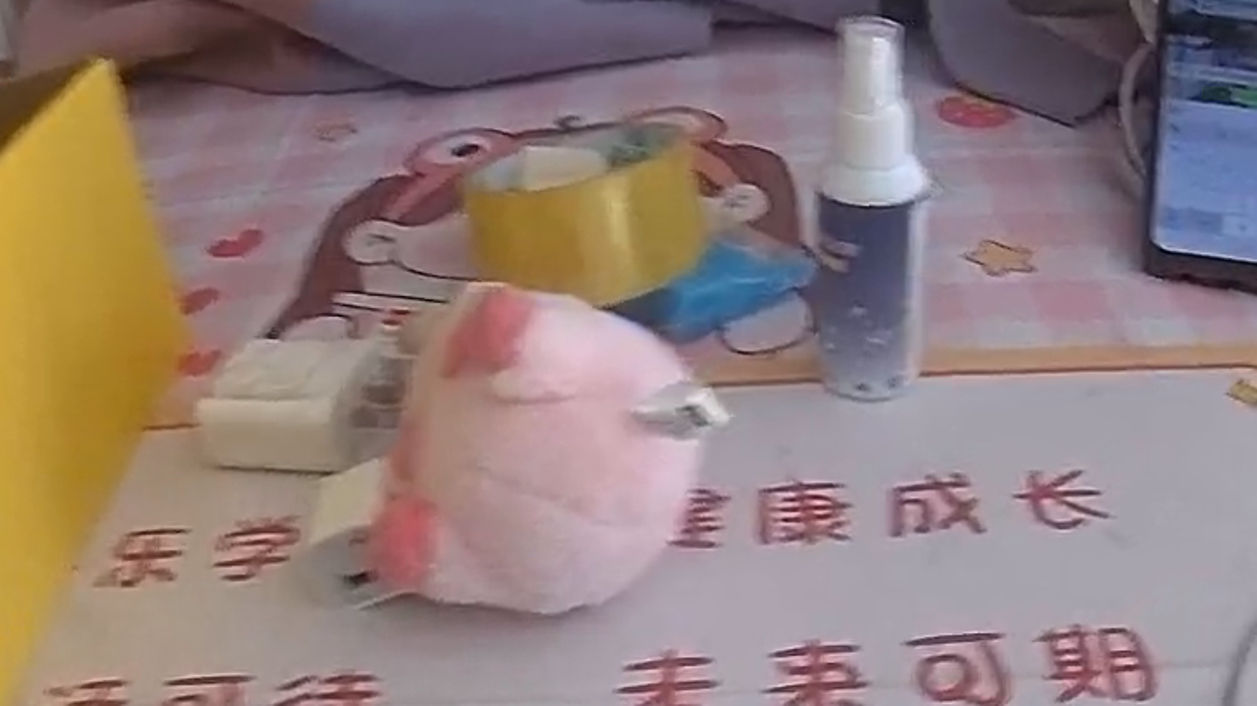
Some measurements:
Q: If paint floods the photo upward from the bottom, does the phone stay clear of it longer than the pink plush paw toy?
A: Yes
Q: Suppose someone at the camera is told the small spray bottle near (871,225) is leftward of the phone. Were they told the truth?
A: Yes
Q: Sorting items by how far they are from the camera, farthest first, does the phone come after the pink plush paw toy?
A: No
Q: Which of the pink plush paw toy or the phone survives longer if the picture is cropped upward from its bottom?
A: The phone
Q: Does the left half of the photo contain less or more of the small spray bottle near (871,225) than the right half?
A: Less
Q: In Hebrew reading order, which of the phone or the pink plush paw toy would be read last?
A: The pink plush paw toy
